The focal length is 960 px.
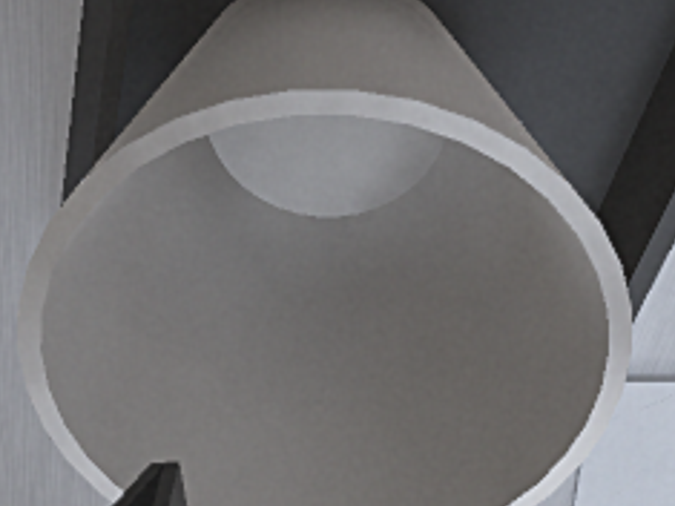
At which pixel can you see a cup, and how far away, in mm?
(328,291), 193 mm

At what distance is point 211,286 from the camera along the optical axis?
181 mm

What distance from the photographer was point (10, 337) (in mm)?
238

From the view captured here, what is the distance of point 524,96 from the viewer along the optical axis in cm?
20.0

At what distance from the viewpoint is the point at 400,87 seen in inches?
4.39

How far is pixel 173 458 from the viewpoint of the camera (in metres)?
0.15
